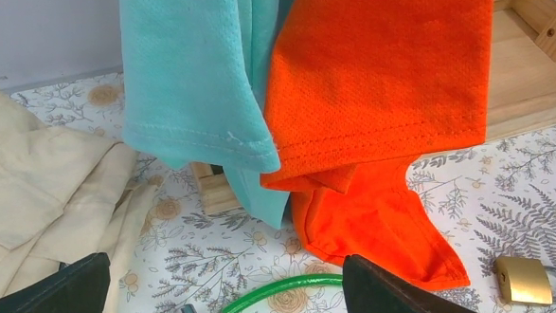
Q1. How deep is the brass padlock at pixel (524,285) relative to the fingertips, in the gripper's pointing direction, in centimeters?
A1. 11.3

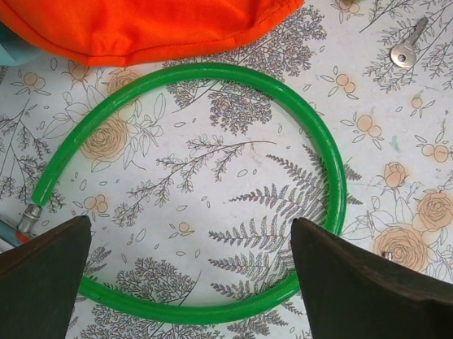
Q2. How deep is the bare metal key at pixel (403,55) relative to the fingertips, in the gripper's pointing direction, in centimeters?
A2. 16.1

